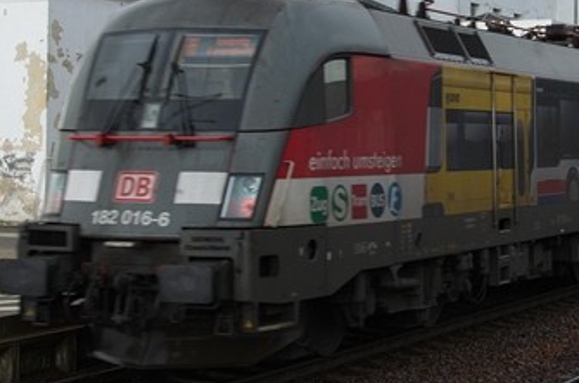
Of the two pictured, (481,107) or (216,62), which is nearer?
(216,62)

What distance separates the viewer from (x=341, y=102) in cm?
1034

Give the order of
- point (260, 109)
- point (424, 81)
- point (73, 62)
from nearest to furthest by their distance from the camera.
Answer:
point (260, 109) < point (424, 81) < point (73, 62)

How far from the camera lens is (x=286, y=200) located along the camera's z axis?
9722mm

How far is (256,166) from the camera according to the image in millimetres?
9668

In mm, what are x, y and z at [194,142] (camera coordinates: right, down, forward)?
(-714, -375, 9895)

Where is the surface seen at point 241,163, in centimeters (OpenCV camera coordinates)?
(-36, -21, 970)

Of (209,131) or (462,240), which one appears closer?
(209,131)

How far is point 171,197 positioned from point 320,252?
4.02 ft

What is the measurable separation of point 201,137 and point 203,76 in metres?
0.54

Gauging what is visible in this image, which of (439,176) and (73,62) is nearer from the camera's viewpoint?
(439,176)

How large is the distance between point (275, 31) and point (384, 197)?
6.08 ft

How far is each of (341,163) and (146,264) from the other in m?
1.75

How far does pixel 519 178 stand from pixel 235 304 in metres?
5.19

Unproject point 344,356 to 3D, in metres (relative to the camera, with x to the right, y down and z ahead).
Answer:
(0.50, 1.46, 11.67)

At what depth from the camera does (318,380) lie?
434 inches

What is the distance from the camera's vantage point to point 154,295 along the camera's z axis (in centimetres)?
964

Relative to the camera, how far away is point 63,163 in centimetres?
1060

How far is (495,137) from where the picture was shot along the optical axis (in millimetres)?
13161

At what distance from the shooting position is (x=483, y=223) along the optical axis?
1291 cm

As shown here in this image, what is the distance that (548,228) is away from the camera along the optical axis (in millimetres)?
14630

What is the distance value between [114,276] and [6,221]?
18.8 meters

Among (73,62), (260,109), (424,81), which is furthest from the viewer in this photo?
(73,62)
